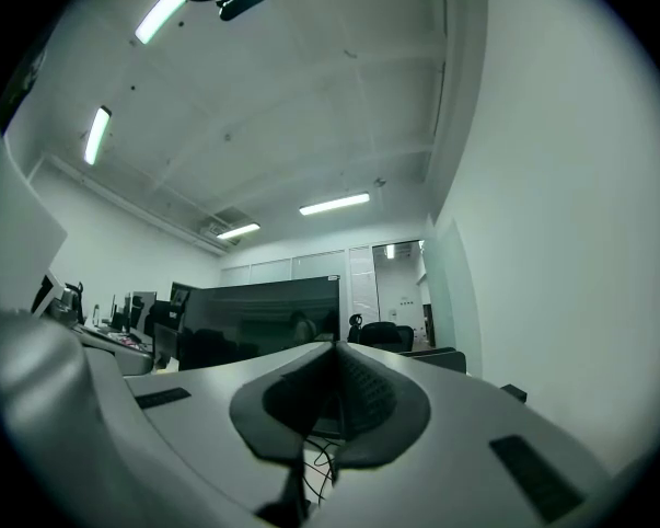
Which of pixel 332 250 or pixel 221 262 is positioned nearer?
pixel 332 250

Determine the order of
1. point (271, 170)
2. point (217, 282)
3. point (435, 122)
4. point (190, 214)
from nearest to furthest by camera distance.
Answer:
point (435, 122) < point (271, 170) < point (190, 214) < point (217, 282)

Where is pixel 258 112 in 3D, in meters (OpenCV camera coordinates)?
(-1.095, -2.287, 1.851)

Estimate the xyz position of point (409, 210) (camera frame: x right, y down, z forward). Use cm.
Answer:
(172.3, -114.0, 325.3)

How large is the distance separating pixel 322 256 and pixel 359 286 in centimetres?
107.7

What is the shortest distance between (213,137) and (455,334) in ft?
16.400

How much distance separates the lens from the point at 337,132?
2353 mm

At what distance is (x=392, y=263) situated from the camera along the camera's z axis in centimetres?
334.8

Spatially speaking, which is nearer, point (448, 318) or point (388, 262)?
point (448, 318)

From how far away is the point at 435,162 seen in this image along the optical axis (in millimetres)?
2594

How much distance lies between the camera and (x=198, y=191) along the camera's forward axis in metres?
3.166

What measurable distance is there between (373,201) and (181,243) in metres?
5.373

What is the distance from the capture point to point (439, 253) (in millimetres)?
2488

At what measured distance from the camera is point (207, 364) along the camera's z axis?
44.9 centimetres

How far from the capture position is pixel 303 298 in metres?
0.425

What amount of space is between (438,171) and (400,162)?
2.629 ft

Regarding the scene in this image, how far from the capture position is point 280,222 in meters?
4.348

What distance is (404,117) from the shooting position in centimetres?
203.5

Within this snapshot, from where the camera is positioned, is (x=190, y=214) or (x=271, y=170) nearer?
(x=271, y=170)

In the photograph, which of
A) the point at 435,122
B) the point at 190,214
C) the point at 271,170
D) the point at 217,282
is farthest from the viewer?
the point at 217,282

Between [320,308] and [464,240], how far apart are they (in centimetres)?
225.9

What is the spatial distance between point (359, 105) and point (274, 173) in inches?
82.97

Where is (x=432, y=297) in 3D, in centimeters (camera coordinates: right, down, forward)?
(182.5, 60.6, 263.6)
